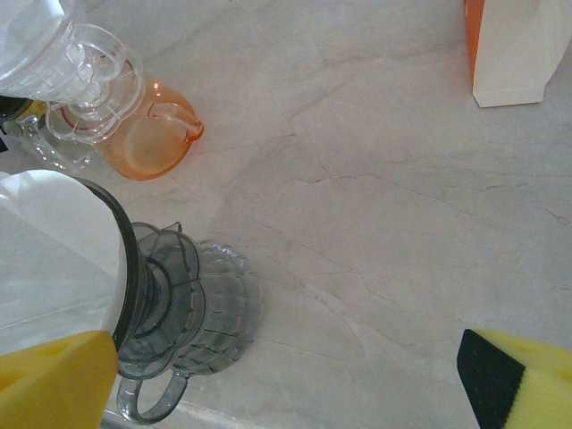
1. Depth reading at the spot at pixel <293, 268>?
11.8 inches
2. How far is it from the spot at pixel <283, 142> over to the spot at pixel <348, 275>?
5.5 inches
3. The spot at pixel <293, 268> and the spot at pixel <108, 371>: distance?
8.6 inches
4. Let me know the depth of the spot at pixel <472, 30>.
11.3 inches
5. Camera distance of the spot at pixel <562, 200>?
10.2 inches
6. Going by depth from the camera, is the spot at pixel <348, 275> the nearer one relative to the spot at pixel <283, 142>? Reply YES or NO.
YES
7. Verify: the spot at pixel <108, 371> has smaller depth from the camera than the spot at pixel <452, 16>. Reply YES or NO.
YES
